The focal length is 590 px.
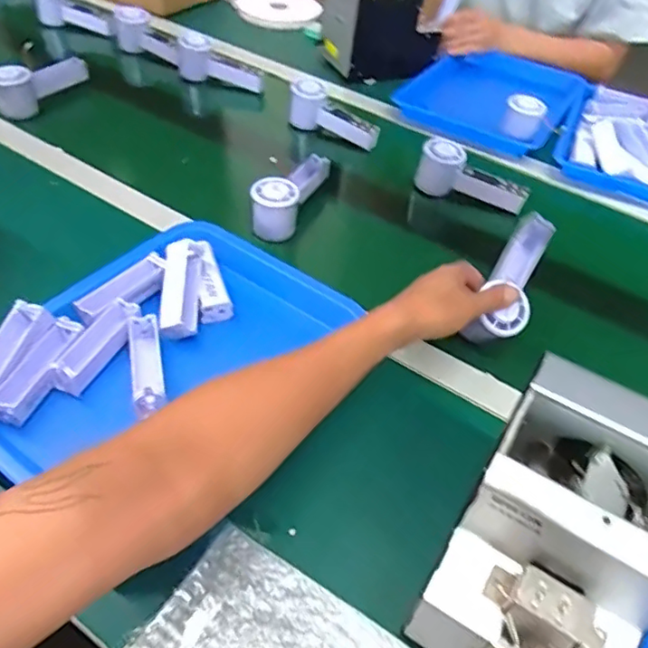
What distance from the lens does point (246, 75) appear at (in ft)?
3.378

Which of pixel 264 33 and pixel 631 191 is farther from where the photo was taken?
pixel 264 33

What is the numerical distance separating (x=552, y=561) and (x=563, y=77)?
111.8 centimetres

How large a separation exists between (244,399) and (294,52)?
1114 mm

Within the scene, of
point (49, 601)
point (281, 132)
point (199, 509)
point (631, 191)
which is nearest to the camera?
point (49, 601)

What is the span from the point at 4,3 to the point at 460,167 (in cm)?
127.0

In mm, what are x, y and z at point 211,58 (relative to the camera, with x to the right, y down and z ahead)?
(-197, -465, 1030)

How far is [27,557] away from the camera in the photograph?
0.849 ft

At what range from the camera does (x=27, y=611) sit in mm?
262

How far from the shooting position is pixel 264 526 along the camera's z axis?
0.471m

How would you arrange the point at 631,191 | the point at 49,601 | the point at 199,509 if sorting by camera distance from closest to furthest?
the point at 49,601
the point at 199,509
the point at 631,191

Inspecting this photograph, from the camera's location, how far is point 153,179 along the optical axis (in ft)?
3.885

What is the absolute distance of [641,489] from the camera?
0.398m

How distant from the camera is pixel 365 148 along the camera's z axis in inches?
36.42

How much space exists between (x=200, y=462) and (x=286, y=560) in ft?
0.481

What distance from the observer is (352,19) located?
100.6cm

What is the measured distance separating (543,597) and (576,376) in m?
0.147

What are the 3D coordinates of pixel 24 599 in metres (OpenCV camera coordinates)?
(-0.131, 0.121, 0.259)

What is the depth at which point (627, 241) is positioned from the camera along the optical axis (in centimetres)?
79.5

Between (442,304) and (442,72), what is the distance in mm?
737

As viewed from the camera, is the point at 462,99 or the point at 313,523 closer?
the point at 313,523

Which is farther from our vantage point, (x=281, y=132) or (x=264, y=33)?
(x=264, y=33)

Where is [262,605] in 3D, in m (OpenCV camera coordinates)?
(-0.044, 0.203, 0.425)
